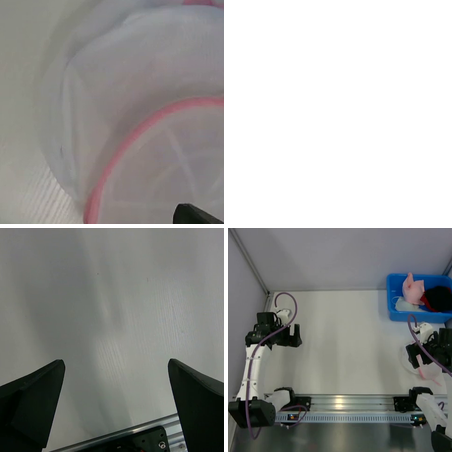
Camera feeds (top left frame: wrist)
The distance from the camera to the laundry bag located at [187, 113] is 30.4cm.
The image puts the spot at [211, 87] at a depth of 33.5cm.
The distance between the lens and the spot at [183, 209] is 14.2cm.
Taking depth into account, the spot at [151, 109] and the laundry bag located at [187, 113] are 3.9cm apart.
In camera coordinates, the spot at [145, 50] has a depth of 32.1cm.
